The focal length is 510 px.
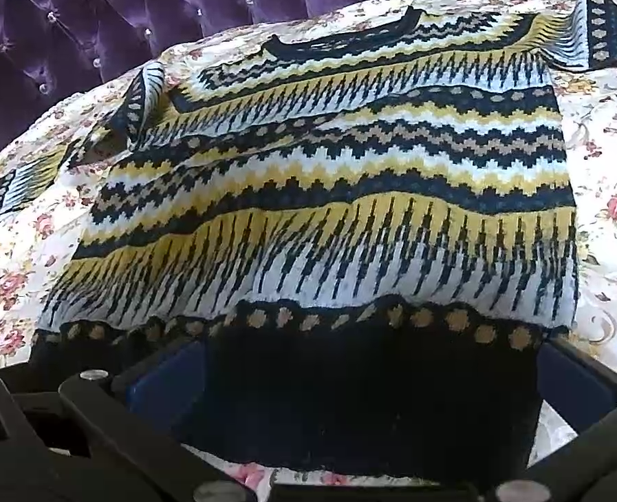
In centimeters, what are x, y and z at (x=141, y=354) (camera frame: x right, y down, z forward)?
(-9.0, 5.5, 26.0)

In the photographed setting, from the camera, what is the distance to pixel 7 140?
693 millimetres

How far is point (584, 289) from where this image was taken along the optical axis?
22.8 cm

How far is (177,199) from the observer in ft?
1.19

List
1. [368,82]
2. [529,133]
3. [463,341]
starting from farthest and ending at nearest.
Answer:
1. [368,82]
2. [529,133]
3. [463,341]

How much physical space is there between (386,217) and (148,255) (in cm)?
16.1

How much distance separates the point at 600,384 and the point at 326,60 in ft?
1.49

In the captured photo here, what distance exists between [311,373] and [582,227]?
17.1cm

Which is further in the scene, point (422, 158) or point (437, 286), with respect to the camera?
point (422, 158)

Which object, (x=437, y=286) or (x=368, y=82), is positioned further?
(x=368, y=82)

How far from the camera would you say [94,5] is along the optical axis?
2.366 feet

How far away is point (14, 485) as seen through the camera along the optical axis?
0.180 feet

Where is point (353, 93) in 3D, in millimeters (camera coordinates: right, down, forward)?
(36, -132, 417)

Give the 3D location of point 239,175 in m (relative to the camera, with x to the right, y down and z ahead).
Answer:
(-0.047, -0.050, 0.340)

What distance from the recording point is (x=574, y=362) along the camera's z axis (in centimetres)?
10.1

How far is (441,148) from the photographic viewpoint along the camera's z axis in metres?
0.31

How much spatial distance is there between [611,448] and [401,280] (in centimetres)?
17.3

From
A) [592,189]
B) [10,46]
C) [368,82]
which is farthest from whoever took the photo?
[10,46]

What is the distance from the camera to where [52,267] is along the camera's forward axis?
14.97 inches

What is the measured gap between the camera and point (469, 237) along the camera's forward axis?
0.850 ft

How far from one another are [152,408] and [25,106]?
0.81 m

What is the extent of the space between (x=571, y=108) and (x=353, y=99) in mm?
175

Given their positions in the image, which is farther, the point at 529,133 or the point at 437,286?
the point at 529,133
